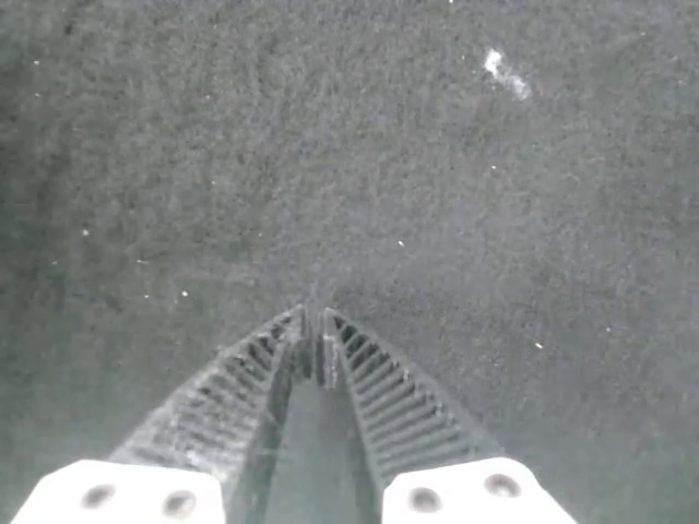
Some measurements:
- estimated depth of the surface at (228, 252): 13.5 cm
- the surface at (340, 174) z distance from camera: 13.6 cm
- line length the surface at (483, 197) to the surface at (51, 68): 12.4 cm
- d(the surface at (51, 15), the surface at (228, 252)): 8.4 cm
